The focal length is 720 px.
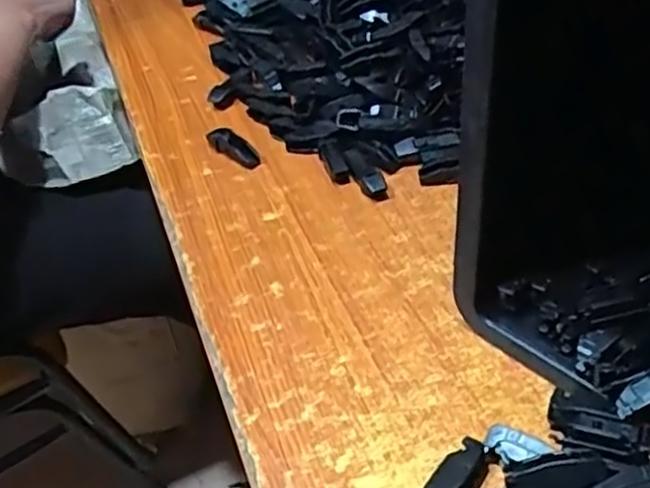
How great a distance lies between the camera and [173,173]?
58.4 centimetres

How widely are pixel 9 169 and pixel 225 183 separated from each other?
28.5 centimetres

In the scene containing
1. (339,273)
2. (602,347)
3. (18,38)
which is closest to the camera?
(602,347)

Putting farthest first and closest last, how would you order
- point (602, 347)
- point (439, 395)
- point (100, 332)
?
point (100, 332) → point (439, 395) → point (602, 347)

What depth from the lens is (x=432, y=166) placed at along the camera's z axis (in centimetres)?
55.0

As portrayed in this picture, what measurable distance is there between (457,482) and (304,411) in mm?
100

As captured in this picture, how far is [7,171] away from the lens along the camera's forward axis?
741mm

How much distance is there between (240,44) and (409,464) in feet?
1.497

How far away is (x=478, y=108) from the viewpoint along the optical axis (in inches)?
13.27

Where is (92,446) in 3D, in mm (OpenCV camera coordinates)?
(-275, 241, 892)

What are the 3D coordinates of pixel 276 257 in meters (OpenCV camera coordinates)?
(-0.033, 0.009, 0.507)

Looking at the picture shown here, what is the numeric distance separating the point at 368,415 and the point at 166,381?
695 millimetres

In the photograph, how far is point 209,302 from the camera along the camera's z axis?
18.97 inches

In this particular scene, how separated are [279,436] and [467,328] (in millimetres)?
133

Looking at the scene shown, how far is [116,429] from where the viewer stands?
89.0cm

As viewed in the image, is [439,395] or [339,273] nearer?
[439,395]

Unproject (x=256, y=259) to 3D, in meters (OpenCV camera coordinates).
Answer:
(-0.047, 0.010, 0.506)

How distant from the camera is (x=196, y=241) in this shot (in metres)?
0.521

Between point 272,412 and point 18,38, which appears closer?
point 272,412

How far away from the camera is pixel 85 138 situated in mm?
745

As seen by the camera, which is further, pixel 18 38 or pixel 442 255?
pixel 18 38

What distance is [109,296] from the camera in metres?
0.775

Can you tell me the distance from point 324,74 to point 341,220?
0.532 feet
